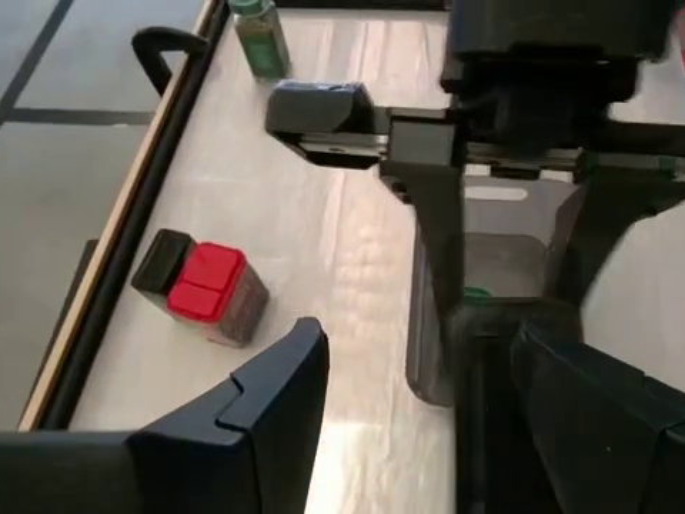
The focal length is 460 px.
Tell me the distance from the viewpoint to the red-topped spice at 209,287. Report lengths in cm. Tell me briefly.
The range from the camera to the red-topped spice at 209,287 is 37.6 centimeters.
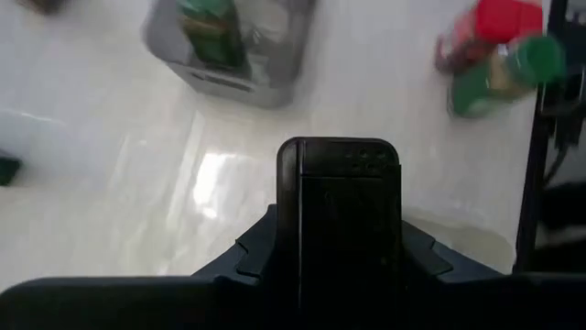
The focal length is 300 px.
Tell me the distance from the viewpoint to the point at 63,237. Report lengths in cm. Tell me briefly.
The range from the camera to the point at 63,237 is 29.9 centimeters.
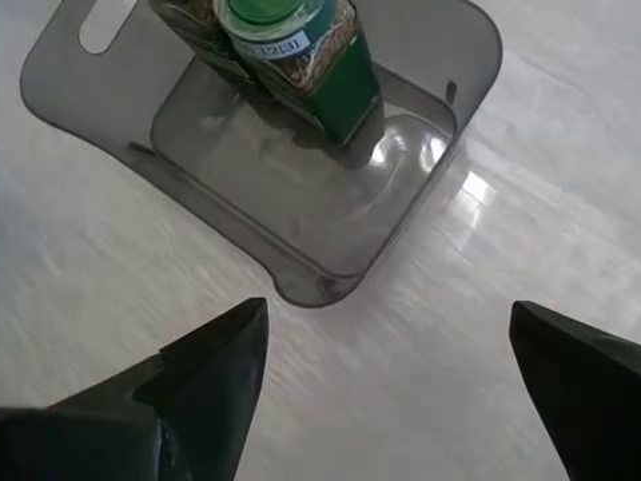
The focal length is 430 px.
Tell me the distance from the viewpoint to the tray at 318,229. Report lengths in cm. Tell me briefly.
The range from the camera to the tray at 318,229 is 25.8 centimeters.
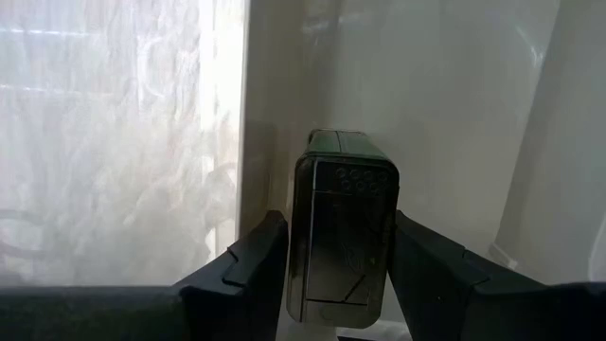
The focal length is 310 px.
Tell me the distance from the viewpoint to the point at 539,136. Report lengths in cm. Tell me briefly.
The range from the camera to the point at 539,136 is 16.1 centimeters.
